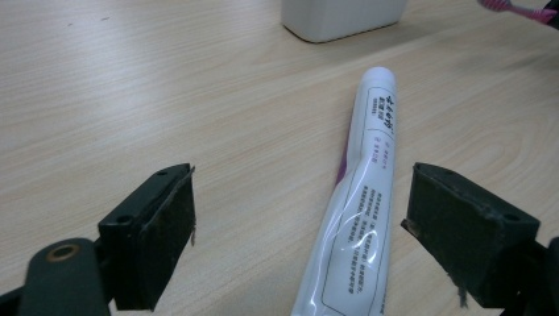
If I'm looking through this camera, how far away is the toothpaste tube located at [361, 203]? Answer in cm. 14.4
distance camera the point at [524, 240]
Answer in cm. 6.1
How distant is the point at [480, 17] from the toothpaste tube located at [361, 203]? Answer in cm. 38.8
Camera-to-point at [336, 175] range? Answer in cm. 18.4
